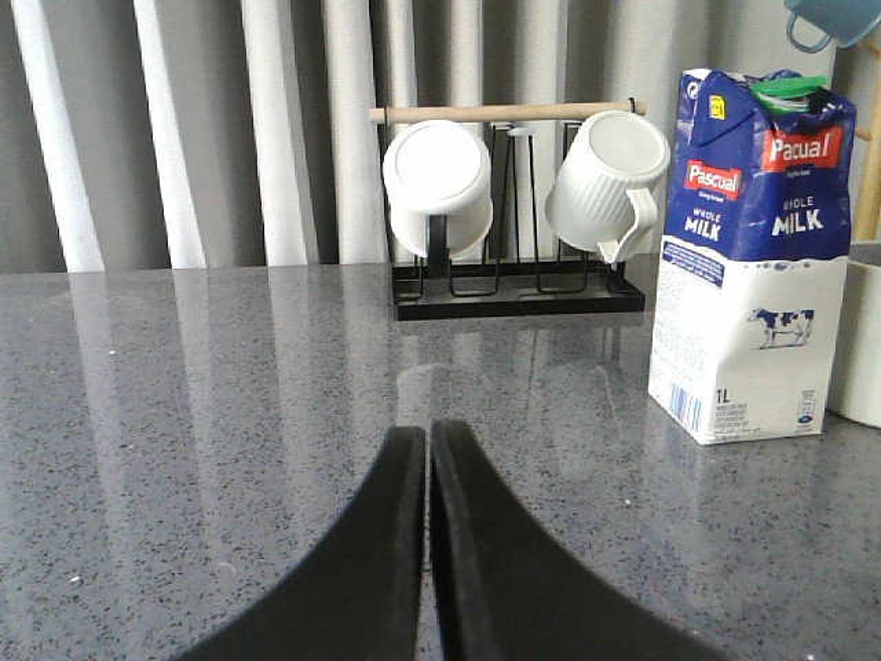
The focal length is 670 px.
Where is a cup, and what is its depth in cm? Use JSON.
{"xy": [600, 207], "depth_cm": 54.8}
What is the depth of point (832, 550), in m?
0.302
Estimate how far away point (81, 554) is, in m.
0.306
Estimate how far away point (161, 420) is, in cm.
42.2
